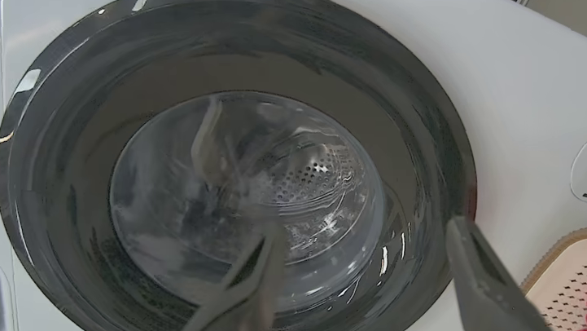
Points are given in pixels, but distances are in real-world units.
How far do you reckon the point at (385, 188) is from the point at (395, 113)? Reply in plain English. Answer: roughly 91 mm
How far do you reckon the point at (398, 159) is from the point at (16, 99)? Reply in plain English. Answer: roughly 335 mm
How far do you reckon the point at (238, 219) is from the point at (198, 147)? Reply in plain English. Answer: roughly 107 mm
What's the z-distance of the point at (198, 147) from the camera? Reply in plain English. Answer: 441 mm from the camera.
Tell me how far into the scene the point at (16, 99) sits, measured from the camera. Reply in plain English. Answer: That's 362 mm.
